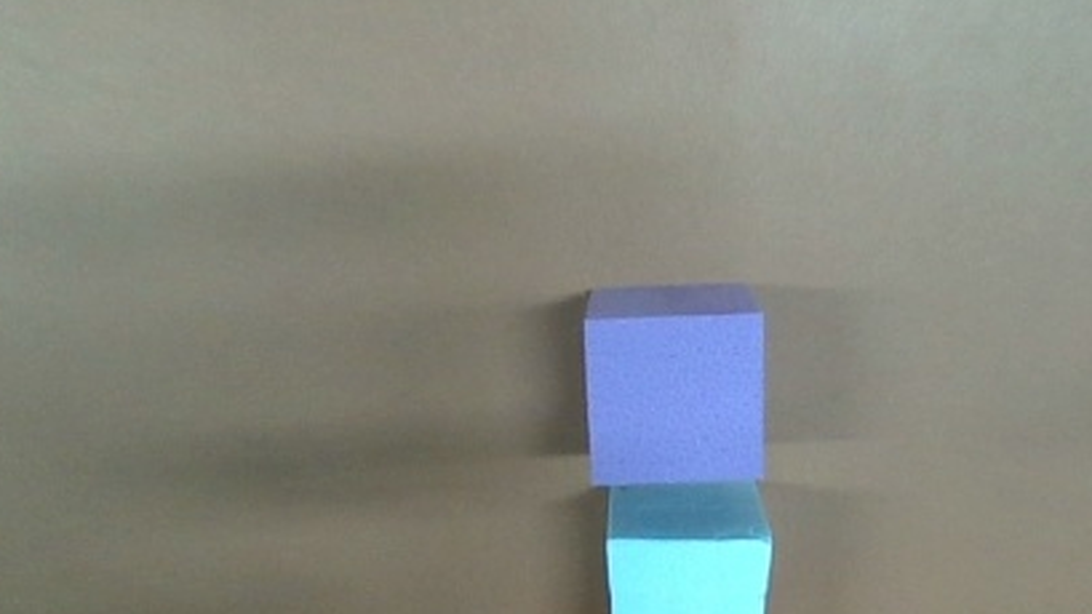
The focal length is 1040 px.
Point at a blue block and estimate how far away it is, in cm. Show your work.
Pixel: (687, 545)
Edges: (610, 583), (767, 583)
Size in the image = 767 − 610 = 157 px
True size ≈ 5.7 cm
Distance from the camera = focal length × true size ÷ size in the image = 1040 × 5.7 ÷ 157 = 37.8 cm
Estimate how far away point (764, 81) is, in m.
0.37
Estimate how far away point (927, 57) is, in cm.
36.6
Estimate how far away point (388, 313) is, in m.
0.40
